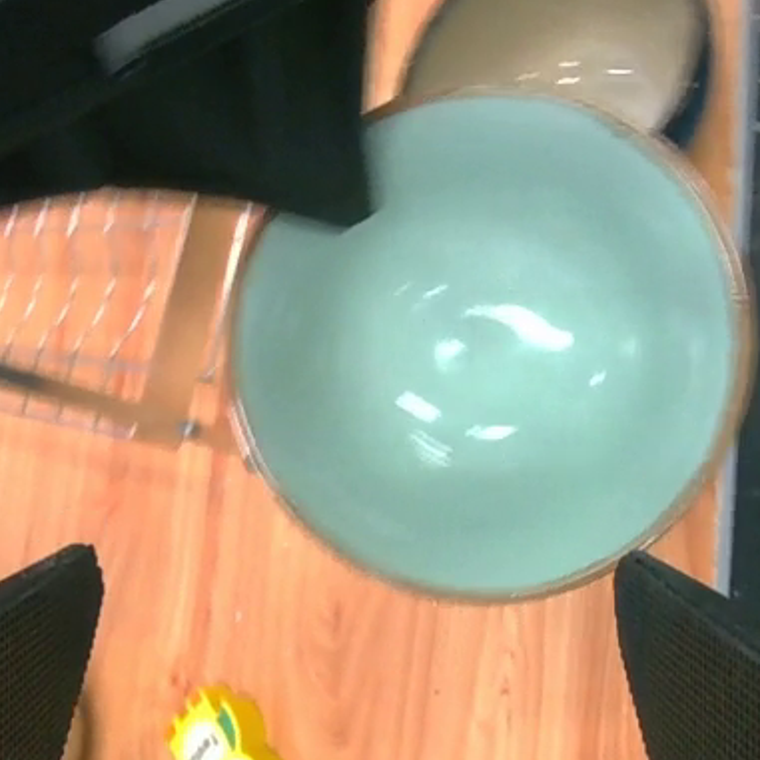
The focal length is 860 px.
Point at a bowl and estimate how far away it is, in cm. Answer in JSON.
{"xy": [493, 362], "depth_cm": 22.9}
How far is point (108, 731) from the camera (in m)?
0.493
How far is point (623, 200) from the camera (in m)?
0.195
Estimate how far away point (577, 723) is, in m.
0.329
